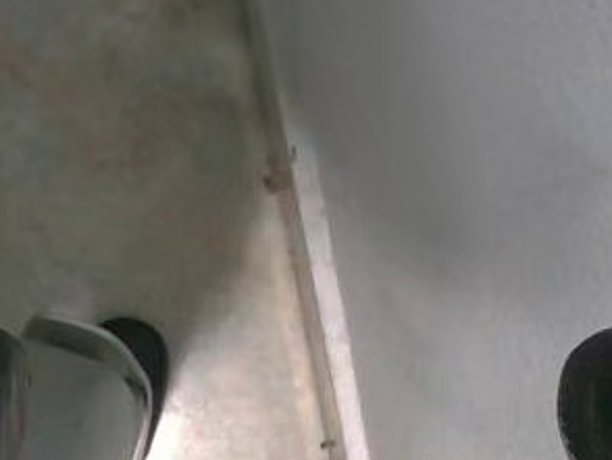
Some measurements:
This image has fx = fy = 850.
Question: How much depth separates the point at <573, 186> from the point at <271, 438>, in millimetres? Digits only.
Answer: 411

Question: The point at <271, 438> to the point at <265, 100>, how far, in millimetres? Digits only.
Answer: 256

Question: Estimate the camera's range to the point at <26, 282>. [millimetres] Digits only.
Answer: 606

